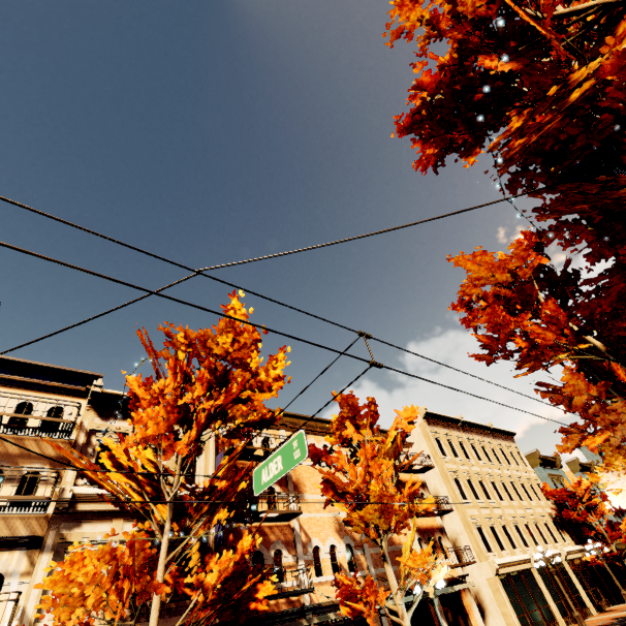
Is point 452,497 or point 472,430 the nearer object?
point 452,497

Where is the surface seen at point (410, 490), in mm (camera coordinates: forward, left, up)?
(12131, -3602, -6554)

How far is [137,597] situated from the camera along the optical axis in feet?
23.6

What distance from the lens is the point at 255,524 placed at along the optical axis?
1405cm

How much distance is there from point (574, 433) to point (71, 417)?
57.9 ft

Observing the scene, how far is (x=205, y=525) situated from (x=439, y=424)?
2241 cm

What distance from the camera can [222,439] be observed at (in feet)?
35.6

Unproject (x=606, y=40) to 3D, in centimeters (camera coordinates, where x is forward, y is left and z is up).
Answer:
(344, -298, 276)

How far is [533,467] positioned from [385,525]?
27944mm

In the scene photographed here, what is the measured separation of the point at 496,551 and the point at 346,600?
15.1m

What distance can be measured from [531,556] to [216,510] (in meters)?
23.8

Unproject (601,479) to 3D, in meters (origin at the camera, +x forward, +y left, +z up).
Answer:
(7.70, -6.73, -3.90)

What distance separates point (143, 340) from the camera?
38.2 feet

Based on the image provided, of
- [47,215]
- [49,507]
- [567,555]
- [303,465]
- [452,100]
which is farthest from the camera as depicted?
[567,555]

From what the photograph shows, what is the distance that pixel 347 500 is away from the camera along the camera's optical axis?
13300 mm

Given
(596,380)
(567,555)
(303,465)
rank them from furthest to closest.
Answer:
(567,555) → (303,465) → (596,380)

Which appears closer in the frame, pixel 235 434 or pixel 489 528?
pixel 235 434

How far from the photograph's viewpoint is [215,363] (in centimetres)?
976

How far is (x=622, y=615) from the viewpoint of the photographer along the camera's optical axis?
64.1ft

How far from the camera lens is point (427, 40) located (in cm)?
584

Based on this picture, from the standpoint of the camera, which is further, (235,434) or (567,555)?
(567,555)

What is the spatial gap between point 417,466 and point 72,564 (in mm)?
20594

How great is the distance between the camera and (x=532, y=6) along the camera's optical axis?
6.11m
